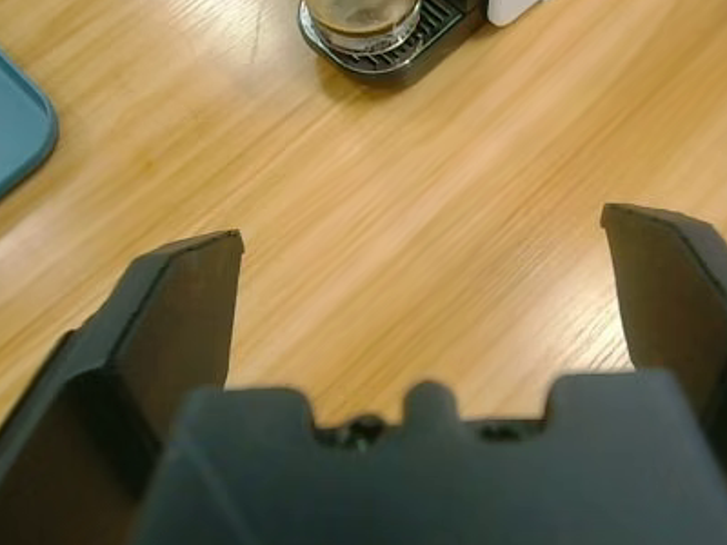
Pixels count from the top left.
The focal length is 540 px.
- Which is the more distant of the surface at (569, 262) and the surface at (500, 68)? Answer in a sentence.
- In terms of distance to the camera, between the surface at (569, 262) and the surface at (500, 68) the larger belongs to the surface at (500, 68).
- Looking at this photo, what's the depth of the little coffee at (358, 15)? Answer in a sentence.
- The scene depth at the little coffee at (358, 15) is 0.281 metres.
- What's the depth to the surface at (6, 71)? Answer in a sentence.
- The surface at (6, 71) has a depth from the camera of 0.359 metres.
- From the camera, how far is the surface at (560, 158)? Tell me briefly.
- The surface at (560, 158) sits 0.302 metres from the camera.
- Does the camera see the surface at (517, 40) at a greater distance than the surface at (524, 306)?
- yes
- distance the little coffee at (358, 15) and the surface at (664, 117)
Answer in a sentence.
- A string stretched from the little coffee at (358, 15) to the surface at (664, 117) would measure 0.186 metres.
